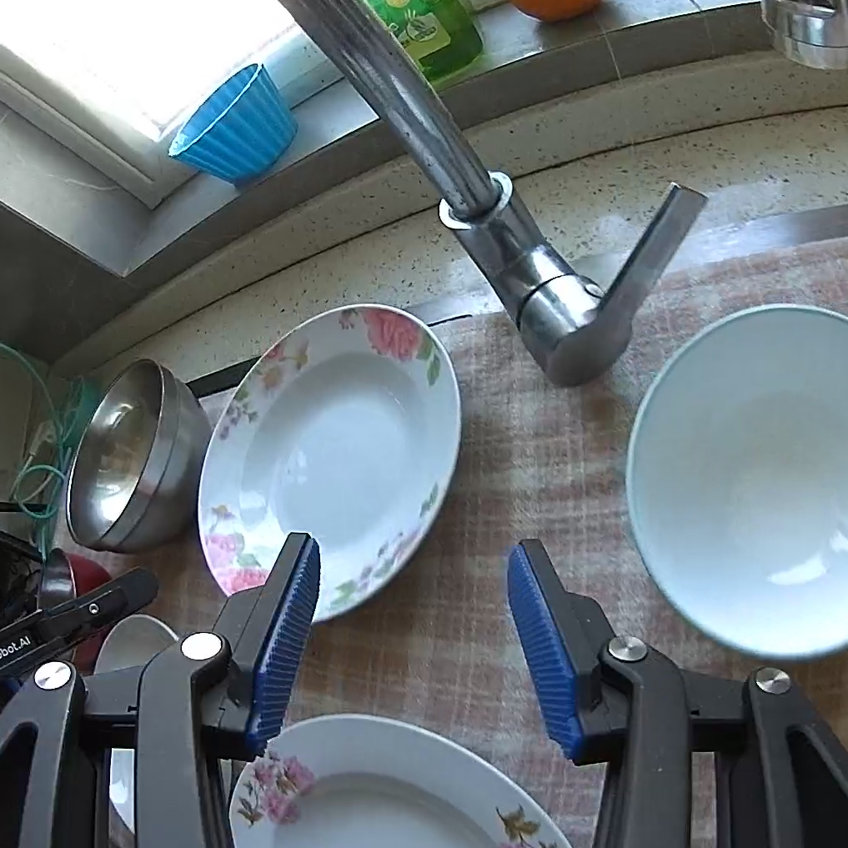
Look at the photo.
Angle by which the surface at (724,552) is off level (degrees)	53
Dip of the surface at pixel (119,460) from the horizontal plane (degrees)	24
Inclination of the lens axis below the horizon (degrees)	54
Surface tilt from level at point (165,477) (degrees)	80
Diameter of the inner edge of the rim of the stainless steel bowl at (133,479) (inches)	5.4
